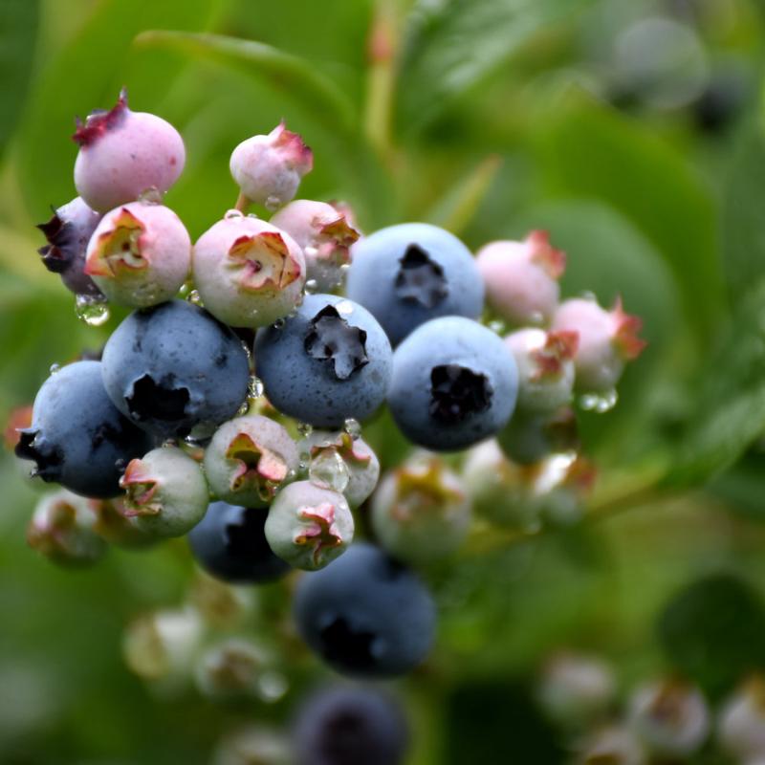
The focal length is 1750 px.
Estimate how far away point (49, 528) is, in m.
0.193
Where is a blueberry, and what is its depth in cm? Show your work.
Position in the image: (174, 369)
Opposite edges: (103, 354), (247, 384)
Size in the image = √((247 - 103)² + (384 - 354)²) = 147 px
Physical size ≈ 1.3 cm
Depth = focal length · physical size / size in the image = 1750 · 1.3 / 147 = 15.5 cm
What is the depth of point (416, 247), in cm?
17.9
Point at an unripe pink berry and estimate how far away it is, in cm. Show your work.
Position in the image: (125, 156)
Opposite edges: (75, 176), (179, 134)
Size in the image = √((179 - 75)² + (176 - 134)²) = 112 px
Physical size ≈ 1.1 cm
Depth = focal length · physical size / size in the image = 1750 · 1.1 / 112 = 17.2 cm
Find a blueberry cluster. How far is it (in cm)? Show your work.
Position in the image: (303, 389)
Opposite edges: (45, 260), (585, 475)
Size in the image = √((585 - 45)² + (475 - 260)²) = 581 px
Physical size ≈ 5.5 cm
Depth = focal length · physical size / size in the image = 1750 · 5.5 / 581 = 16.6 cm
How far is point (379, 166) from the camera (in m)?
0.227
